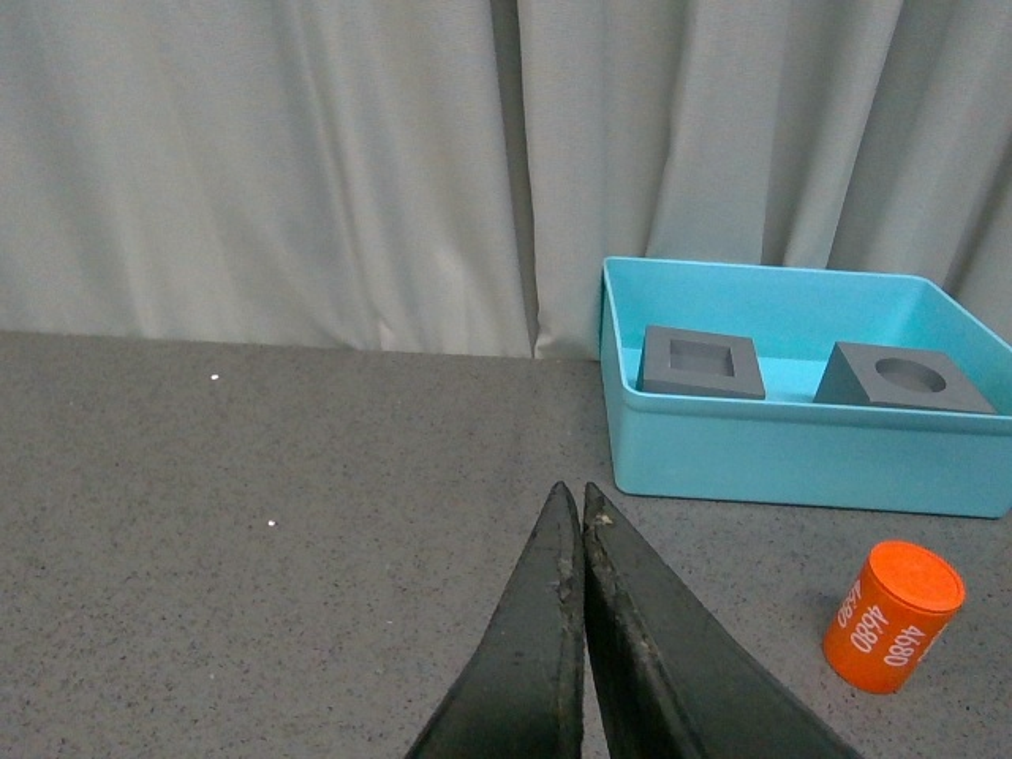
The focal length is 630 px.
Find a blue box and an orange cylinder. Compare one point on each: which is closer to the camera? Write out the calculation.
Blue box: pixel (791, 459), depth ≈ 45.6 cm
Orange cylinder: pixel (894, 614), depth ≈ 32.8 cm
Comparison: 32.8 < 45.6
Closer to the camera: orange cylinder
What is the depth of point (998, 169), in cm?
58.2
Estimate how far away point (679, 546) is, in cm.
45.2
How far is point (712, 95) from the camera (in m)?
0.52
